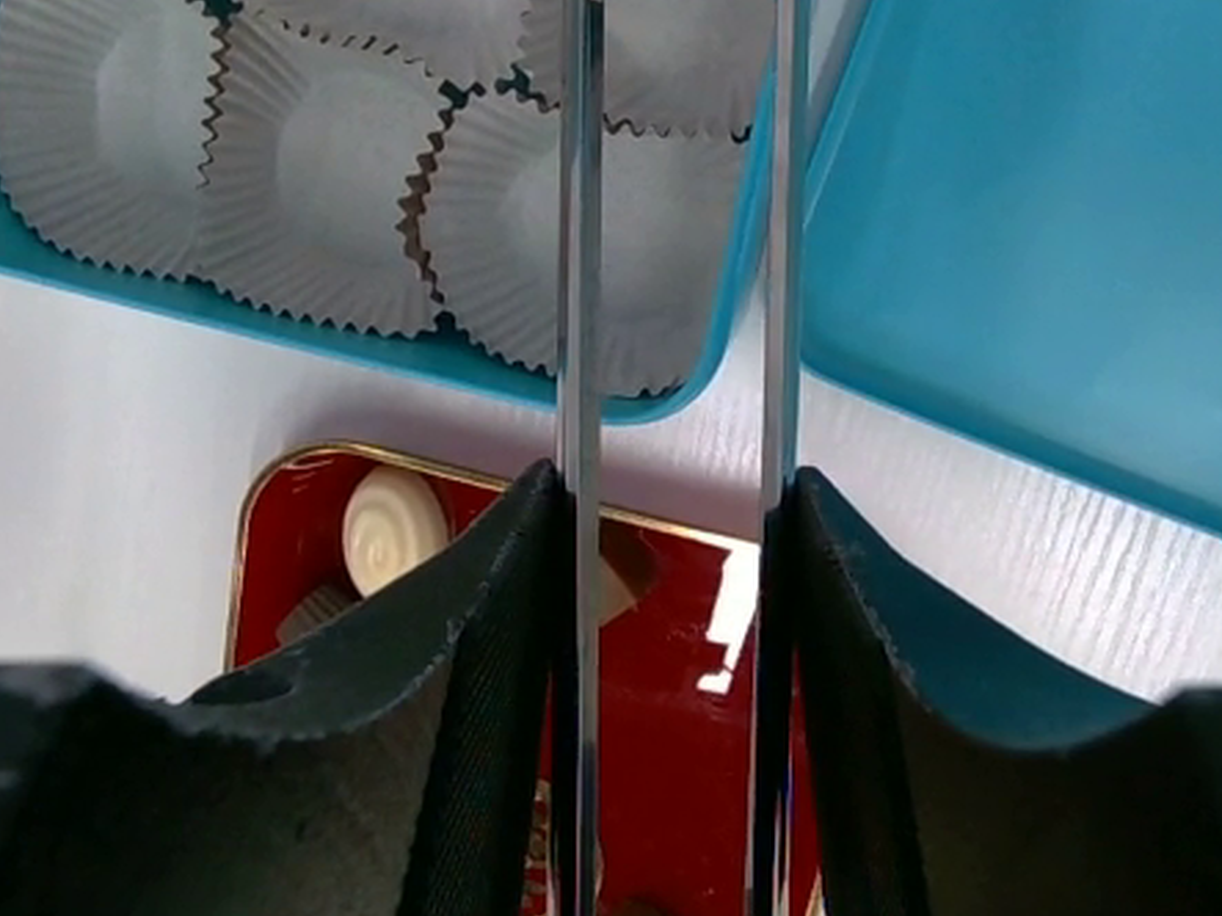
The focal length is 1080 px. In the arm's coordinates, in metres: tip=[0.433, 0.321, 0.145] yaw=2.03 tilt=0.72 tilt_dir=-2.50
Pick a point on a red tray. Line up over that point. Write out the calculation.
Red tray: pixel (679, 646)
Spot straight below the gripper: (759, 347)
Offset right in the picture ≈ -0.020 m
Offset up in the picture ≈ -0.081 m
Picture right, in the arm's axes = (cos(yaw), sin(yaw)) = (cos(2.03), sin(2.03)) = (-0.443, 0.896)
Picture up, in the arm's axes = (-sin(yaw), cos(yaw)) = (-0.896, -0.443)
Move = offset right * picture right + offset up * picture up = -0.020 * (-0.443, 0.896) + (-0.081) * (-0.896, -0.443) = (0.081, 0.018) m
Goal = tip + move = (0.433, 0.321) + (0.081, 0.018) = (0.514, 0.339) m
Distance to move = sqrt(0.081^2 + 0.018^2) = 0.083 m
Lined up to begin with (within 0.02 m)? 0.083 >= 0.02, so no
